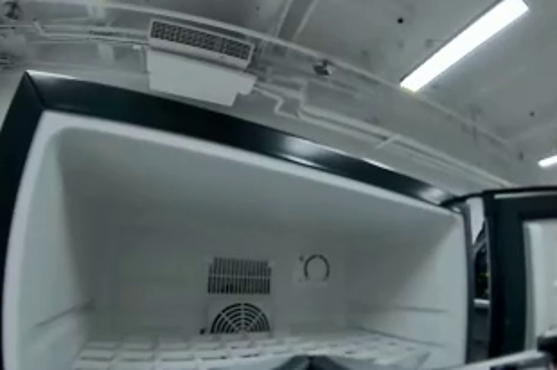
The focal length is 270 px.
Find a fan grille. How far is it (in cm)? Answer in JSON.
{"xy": [239, 317], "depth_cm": 33.6}
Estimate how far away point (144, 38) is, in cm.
191.8
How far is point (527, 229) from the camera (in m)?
0.23
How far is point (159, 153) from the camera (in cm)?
14.8
